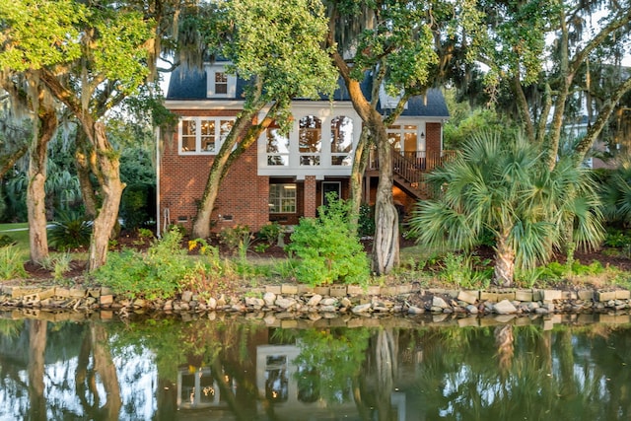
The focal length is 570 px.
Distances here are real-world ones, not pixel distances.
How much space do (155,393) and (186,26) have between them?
10.9 metres

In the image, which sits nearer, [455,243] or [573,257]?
[455,243]

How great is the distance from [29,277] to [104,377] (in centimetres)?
631

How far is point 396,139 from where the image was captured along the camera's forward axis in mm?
20359

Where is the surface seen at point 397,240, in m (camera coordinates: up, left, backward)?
(-0.64, -1.79, -12.29)

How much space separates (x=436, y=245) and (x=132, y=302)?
19.9 feet

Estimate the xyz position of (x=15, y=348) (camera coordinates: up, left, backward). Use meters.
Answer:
(-2.09, 4.54, -8.55)

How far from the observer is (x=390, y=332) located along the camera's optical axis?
31.1 ft

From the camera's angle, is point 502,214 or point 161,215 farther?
point 161,215

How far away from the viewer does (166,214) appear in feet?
61.9

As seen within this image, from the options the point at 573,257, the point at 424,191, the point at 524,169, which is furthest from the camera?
the point at 424,191

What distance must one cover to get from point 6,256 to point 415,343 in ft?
31.2

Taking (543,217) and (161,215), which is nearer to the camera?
(543,217)

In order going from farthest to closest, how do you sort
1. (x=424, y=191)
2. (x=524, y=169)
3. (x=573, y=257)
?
(x=424, y=191) > (x=573, y=257) > (x=524, y=169)

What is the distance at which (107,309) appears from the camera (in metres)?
11.2

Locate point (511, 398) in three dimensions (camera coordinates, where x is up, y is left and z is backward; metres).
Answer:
(-2.18, -2.27, -6.55)

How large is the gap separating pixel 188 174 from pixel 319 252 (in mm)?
9337

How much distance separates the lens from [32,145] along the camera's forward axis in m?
13.0

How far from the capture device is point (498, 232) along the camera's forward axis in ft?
36.9

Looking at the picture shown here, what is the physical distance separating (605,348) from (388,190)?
17.5ft

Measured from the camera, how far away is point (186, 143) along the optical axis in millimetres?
19219

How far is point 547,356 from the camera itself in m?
8.09

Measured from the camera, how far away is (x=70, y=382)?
7074 mm
